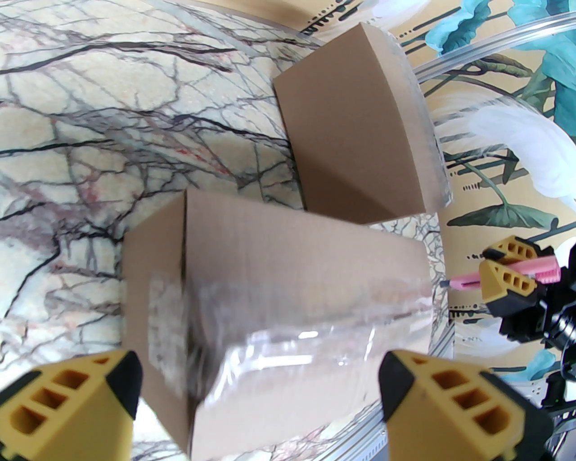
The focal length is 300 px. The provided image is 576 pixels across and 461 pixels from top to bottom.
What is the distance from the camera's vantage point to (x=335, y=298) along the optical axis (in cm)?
15.7

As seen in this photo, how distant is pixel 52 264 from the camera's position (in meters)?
0.212

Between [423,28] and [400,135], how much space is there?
474mm

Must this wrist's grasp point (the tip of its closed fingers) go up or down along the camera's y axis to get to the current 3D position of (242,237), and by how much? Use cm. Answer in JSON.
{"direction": "up", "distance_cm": 3.9}

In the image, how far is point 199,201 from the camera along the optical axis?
123mm

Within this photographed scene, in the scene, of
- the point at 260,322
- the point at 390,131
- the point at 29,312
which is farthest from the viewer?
the point at 390,131

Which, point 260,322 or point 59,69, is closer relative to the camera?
point 260,322

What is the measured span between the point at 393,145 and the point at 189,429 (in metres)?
0.297

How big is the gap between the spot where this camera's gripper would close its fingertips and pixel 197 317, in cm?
3.2

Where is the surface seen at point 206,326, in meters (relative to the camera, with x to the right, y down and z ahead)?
(-0.022, 0.043, 0.116)

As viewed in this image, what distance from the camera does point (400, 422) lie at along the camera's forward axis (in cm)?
7.0

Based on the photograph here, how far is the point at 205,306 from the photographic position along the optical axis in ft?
0.389

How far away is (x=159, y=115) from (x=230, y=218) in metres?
0.224

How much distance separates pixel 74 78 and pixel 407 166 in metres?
0.358

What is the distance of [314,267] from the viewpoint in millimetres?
152

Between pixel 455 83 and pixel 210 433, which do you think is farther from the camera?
pixel 455 83

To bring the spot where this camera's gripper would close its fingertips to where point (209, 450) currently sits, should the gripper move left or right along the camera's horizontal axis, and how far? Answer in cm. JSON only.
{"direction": "left", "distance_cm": 1.9}

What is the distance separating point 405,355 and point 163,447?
288 mm

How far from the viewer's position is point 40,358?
18.6 centimetres

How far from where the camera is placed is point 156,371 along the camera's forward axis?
0.140m

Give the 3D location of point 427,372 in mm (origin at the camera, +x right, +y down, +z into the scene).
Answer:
(48, 43, 67)

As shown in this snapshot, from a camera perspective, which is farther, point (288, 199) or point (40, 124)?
point (288, 199)

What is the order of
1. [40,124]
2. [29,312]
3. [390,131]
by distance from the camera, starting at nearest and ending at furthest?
[29,312]
[40,124]
[390,131]

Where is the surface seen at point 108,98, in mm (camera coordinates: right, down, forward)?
(-160, -128, 263)

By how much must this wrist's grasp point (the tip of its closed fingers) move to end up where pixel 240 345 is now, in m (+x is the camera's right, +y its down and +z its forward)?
(-0.004, 0.008, 0.030)

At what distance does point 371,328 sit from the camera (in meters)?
0.173

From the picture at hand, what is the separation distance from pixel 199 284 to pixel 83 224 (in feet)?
0.591
